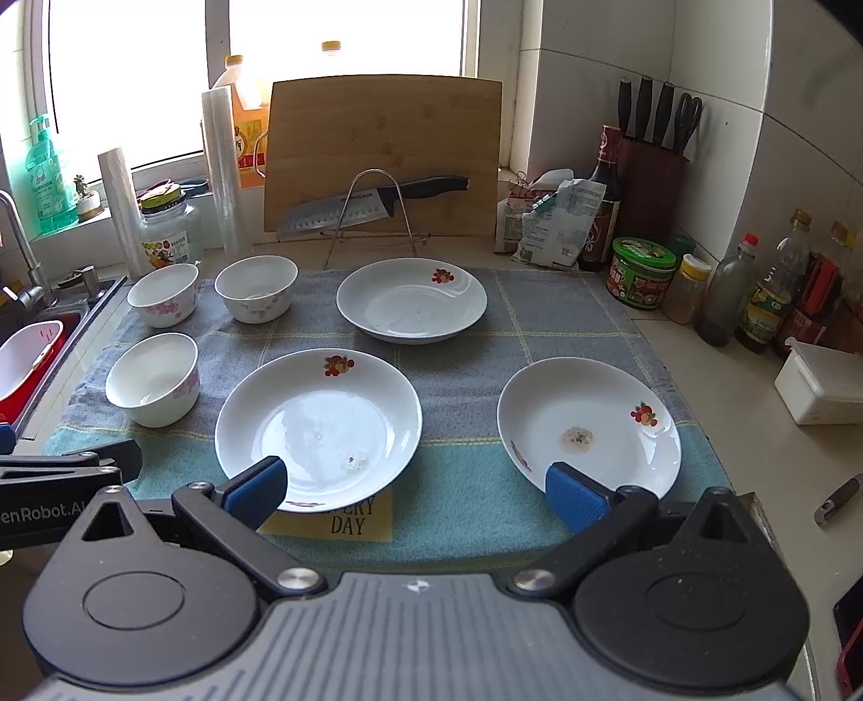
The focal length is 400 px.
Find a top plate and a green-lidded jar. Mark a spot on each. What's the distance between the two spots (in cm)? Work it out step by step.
Top plate: pixel (399, 300), depth ≈ 51.1 cm
Green-lidded jar: pixel (642, 266), depth ≈ 49.1 cm
Gap across the image ≈ 34.5 cm
Depth gap = 51.1 - 49.1 = 2.0 cm
Straight-line distance = sqrt(gap across the image^2 + depth gap^2) = sqrt(34.5^2 + 2.0^2) = 34.6 cm
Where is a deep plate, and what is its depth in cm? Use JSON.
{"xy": [340, 414], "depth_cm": 36.8}
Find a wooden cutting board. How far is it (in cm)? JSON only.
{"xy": [334, 127], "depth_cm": 50.9}
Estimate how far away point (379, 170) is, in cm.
50.5
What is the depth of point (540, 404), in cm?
37.5
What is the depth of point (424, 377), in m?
0.415
